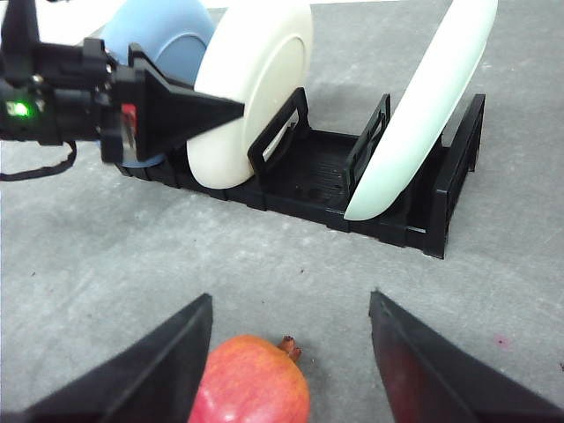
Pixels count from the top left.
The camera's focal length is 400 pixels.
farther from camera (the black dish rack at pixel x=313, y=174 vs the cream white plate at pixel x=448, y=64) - the black dish rack
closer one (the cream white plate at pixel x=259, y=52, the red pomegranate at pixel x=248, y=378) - the red pomegranate
